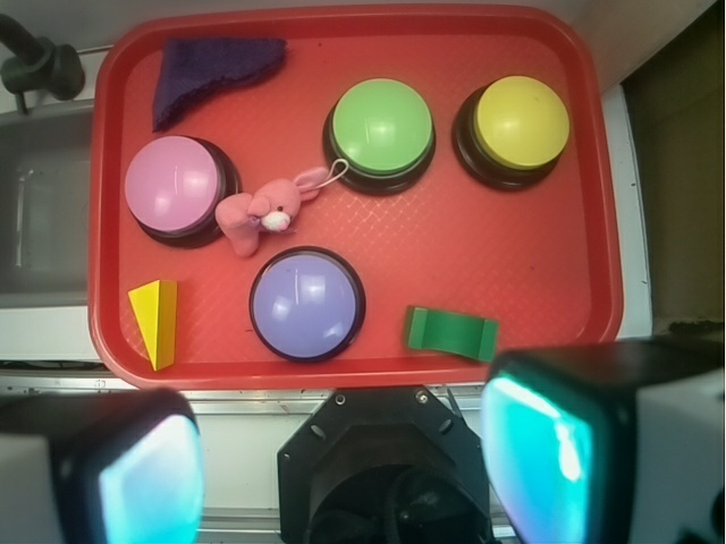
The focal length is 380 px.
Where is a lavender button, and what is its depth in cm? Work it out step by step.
Location: (306, 302)
Edge pixels: (250, 304), (364, 304)
Size in the image = 364 - 250 = 114 px
Real size ~ 8.0 cm
Depth = focal length * real size / size in the image = 380 * 8.0 / 114 = 26.7 cm
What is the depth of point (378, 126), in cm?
26.4
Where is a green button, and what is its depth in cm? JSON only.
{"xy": [382, 128], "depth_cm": 26.4}
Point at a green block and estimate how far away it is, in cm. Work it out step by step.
Location: (452, 333)
Edge pixels: (405, 325), (496, 342)
Size in the image = sqrt((496 - 405)**2 + (342 - 325)**2) = 93 px
Real size ~ 6.6 cm
Depth = focal length * real size / size in the image = 380 * 6.6 / 93 = 27.0 cm
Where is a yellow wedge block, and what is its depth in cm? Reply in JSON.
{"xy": [155, 320], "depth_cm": 26.4}
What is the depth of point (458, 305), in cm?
28.9
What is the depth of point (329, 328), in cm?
25.4
